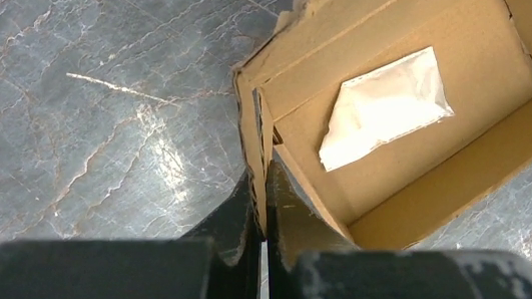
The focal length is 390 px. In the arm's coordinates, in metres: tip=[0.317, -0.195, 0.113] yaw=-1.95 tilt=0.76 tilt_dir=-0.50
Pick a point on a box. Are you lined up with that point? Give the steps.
Box: at (499, 66)
Where the gripper would land, going straight down: (248, 135)
Gap right in the picture ≈ 0.167 m
Gap up in the picture ≈ 0.043 m
Picture right, in the arm's axes = (cos(yaw), sin(yaw)) = (cos(-1.95), sin(-1.95)) = (-0.370, -0.929)
Picture up, in the arm's axes = (-sin(yaw), cos(yaw)) = (0.929, -0.370)
Move = gap right · picture right + gap up · picture up = 0.167 · (-0.370, -0.929) + 0.043 · (0.929, -0.370) = (-0.022, -0.171) m
Target = tip + move = (0.317, -0.195) + (-0.022, -0.171) = (0.295, -0.366) m
Distance to move = √((-0.022)² + (-0.171)²) = 0.172 m
Lined up (within 0.02 m)? 0.172 ≥ 0.02, so no
